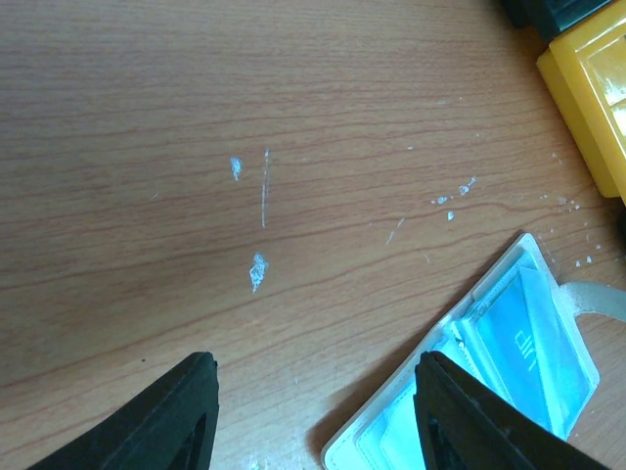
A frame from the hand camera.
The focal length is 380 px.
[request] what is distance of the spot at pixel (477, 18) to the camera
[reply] Roughly 0.205 m from the viewpoint.
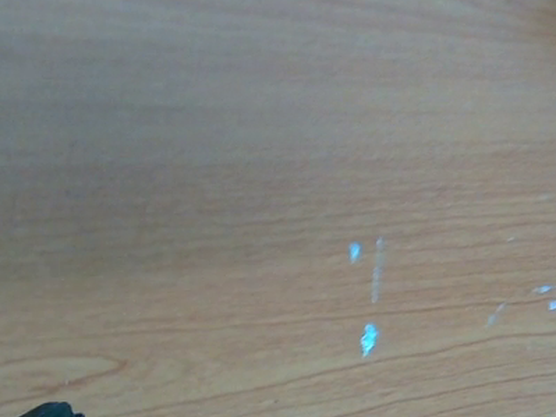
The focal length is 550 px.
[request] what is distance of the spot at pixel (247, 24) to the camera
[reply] Roughly 0.262 m from the viewpoint.
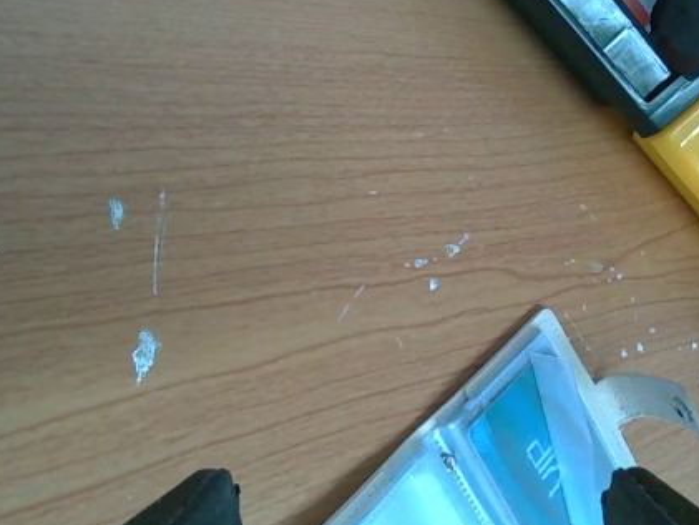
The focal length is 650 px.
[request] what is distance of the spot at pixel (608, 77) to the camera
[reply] Roughly 0.265 m from the viewpoint.
